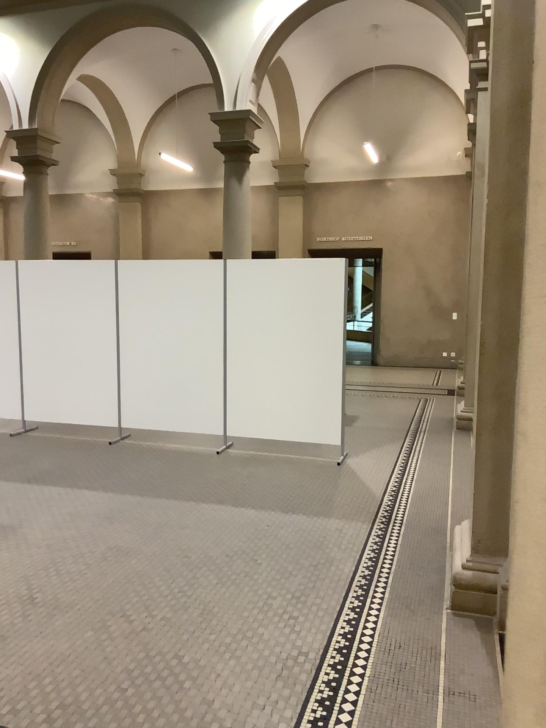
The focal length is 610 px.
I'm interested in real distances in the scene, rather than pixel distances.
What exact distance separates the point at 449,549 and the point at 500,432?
828 mm

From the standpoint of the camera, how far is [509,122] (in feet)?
9.75

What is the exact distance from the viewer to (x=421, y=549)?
12.4 feet

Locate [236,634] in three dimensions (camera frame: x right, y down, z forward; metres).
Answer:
(-0.17, 1.29, 2.81)

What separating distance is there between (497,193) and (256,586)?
2.41m

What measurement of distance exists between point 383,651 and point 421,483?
2.32 m

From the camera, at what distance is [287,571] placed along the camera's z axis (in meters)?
3.44

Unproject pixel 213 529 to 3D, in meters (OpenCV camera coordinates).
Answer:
(-0.39, 1.15, 4.03)

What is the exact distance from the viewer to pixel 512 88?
2.99m

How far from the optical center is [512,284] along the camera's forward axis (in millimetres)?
3096

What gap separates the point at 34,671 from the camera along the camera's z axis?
8.30ft

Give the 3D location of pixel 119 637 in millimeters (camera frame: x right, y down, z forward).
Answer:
(-696, 1283, 2770)

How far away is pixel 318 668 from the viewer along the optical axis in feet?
8.43

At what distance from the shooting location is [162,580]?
3311mm

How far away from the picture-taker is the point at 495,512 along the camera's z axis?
3.02m

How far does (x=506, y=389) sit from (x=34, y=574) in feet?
8.98

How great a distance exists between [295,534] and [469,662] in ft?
4.98
